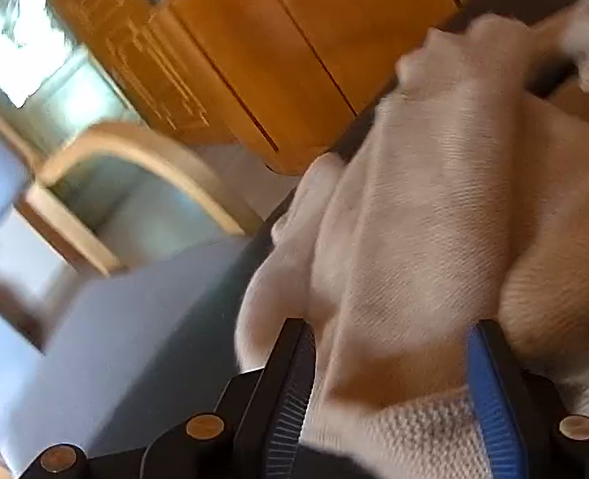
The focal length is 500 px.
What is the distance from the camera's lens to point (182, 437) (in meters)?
0.08

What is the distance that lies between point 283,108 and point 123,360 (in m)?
1.07

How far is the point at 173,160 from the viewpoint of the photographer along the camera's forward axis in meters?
0.53

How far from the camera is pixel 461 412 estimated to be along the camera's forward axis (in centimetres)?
11.3

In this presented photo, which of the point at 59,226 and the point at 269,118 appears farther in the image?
the point at 269,118

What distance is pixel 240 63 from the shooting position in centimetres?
140.4

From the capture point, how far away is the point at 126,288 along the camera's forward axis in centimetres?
68.3

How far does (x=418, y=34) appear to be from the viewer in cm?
97.0

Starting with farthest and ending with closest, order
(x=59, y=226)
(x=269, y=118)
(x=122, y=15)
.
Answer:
(x=122, y=15) > (x=269, y=118) > (x=59, y=226)

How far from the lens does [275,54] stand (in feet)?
4.21

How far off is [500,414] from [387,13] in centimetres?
102.6

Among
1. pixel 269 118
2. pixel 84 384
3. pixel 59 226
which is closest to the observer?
pixel 84 384

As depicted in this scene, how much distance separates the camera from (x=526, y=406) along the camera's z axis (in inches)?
3.23

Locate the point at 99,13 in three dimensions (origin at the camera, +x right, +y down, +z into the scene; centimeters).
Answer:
(-97.9, -104.6, 212.9)

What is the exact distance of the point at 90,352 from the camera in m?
0.63

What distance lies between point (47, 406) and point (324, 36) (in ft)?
3.18

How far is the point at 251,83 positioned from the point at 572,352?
146.1 centimetres

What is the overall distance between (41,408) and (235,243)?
381 mm

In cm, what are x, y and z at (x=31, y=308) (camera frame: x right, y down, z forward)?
(-134.0, 36.0, 228.9)

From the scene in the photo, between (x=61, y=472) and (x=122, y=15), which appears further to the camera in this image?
(x=122, y=15)

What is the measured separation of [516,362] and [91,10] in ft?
8.47

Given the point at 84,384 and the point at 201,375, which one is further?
the point at 84,384

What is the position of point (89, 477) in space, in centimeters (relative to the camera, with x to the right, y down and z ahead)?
(-3.8, 4.2, 7.8)
